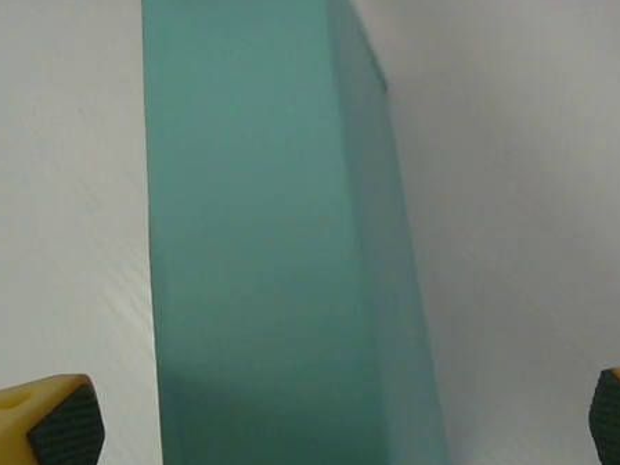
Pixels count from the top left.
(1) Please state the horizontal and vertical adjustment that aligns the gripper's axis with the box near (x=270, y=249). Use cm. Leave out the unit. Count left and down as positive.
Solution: [1.4, -2.3]
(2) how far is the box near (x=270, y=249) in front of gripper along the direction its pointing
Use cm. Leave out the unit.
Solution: 1.2
